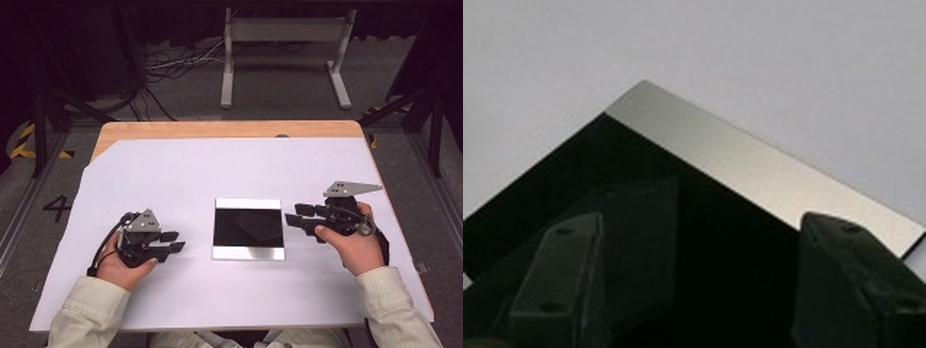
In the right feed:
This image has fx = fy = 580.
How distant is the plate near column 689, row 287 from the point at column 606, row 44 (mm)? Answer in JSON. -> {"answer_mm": 175}
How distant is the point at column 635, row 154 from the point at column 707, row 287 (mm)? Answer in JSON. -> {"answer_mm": 81}
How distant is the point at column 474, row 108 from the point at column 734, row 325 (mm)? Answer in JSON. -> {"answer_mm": 200}
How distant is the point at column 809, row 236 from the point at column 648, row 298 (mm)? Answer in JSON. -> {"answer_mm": 127}
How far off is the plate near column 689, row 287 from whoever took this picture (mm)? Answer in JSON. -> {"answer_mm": 215}
